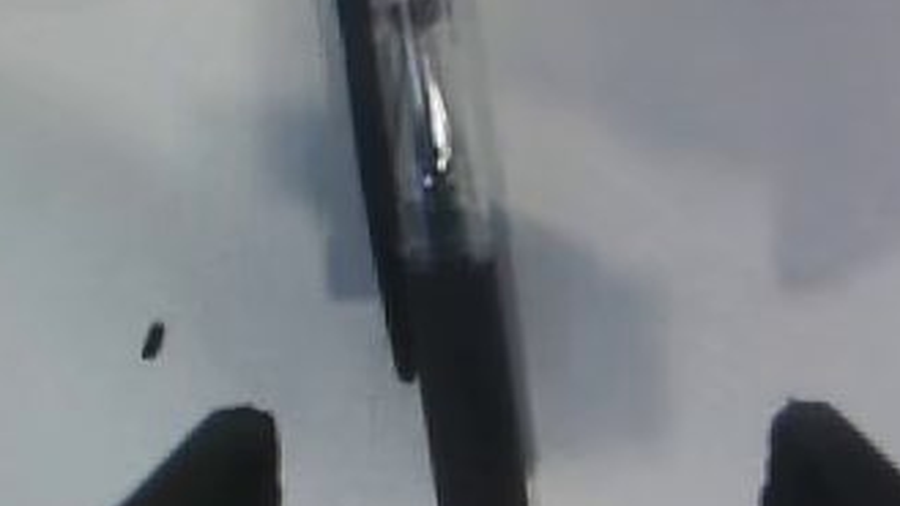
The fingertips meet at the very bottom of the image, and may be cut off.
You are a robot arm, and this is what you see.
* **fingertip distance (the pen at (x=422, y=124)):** 0.040 m.
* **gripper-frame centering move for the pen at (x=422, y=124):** Left by 0.010 m, up by 0.025 m.
